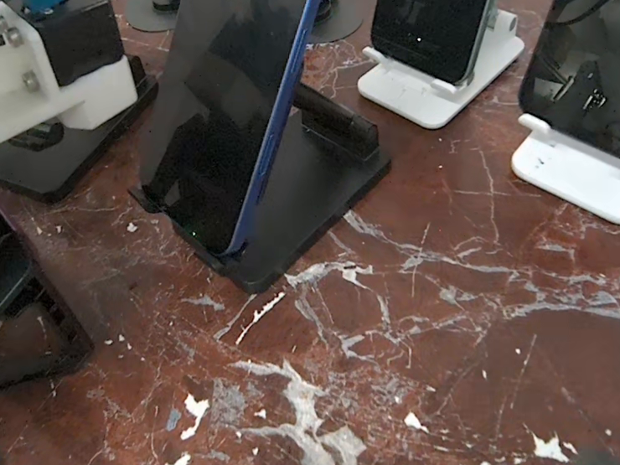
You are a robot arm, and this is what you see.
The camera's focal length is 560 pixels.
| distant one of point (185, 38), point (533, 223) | Point (533, 223) |
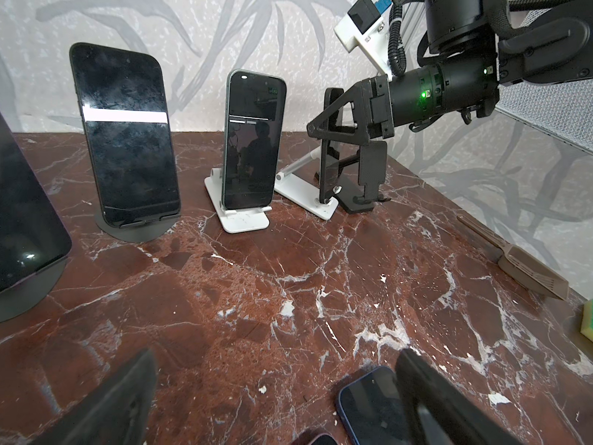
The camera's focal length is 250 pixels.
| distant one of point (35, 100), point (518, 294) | Point (518, 294) |
